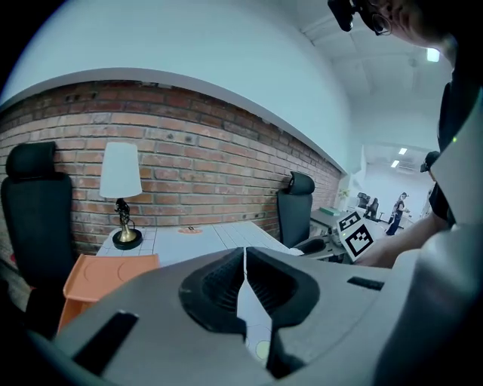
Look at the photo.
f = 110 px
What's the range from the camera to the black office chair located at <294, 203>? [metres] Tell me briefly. Looks like 0.835 meters.
